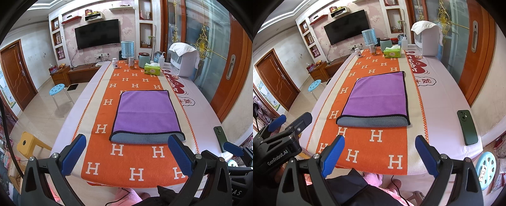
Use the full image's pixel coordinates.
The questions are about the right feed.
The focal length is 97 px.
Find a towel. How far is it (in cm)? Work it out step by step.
Pixel: (378, 96)
Opposite edges: (344, 105), (407, 98)
Span in pixels = sqrt((407 - 344)^2 + (105 - 98)^2) = 63 px
True span: about 29.5 cm
Depth = focal length * true span / span in pixels = 97 * 29.5 / 63 = 45.4 cm
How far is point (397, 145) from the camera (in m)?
0.30
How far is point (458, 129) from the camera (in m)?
0.27
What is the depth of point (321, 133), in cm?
38.3
